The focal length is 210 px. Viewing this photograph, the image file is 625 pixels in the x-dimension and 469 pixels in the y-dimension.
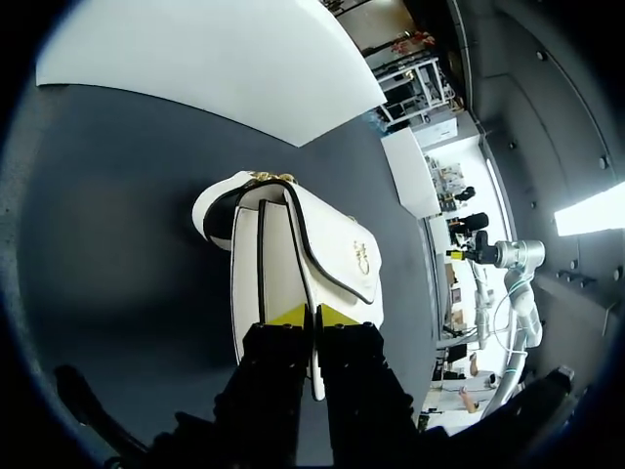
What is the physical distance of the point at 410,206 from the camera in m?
0.736

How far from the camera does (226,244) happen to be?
0.538 ft

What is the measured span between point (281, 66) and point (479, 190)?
19.697 ft

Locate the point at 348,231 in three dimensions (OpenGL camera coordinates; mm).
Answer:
(26, 2, -147)

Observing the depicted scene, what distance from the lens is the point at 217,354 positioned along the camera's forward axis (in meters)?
0.134

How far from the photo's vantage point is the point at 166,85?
0.111 meters

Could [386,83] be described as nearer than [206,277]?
No

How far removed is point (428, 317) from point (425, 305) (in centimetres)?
8.9

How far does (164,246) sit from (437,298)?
5.083 ft

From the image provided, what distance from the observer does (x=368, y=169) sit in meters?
0.544

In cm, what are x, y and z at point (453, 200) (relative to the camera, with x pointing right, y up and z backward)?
(362.8, 83.0, -436.5)

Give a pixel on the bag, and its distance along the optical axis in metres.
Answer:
[294, 254], 0.116 metres

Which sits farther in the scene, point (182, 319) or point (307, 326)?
point (182, 319)

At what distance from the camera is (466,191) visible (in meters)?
4.112

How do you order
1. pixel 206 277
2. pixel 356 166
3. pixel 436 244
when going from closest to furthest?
pixel 206 277 → pixel 356 166 → pixel 436 244

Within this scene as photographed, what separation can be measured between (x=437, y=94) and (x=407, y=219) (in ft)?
12.179

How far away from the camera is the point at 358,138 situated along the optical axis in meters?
0.563

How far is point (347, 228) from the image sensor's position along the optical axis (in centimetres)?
14.8
